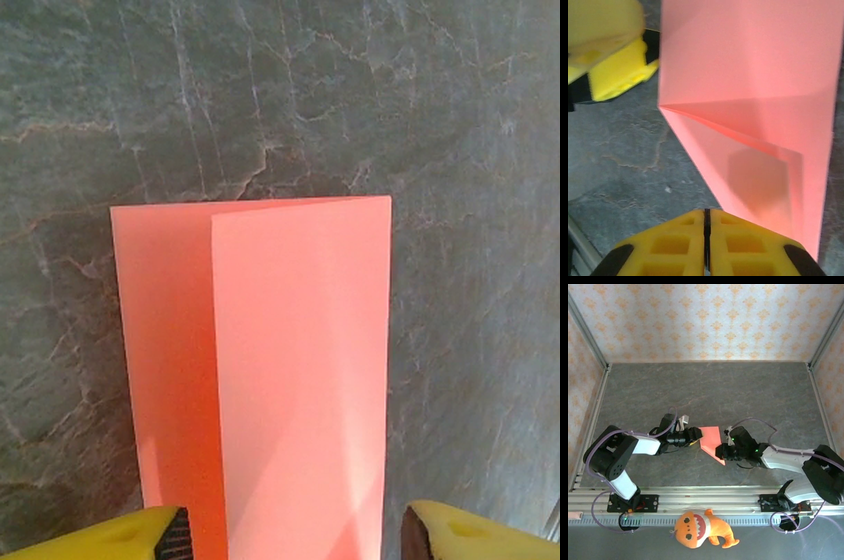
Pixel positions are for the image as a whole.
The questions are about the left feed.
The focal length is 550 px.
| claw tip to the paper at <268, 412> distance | 2 centimetres |
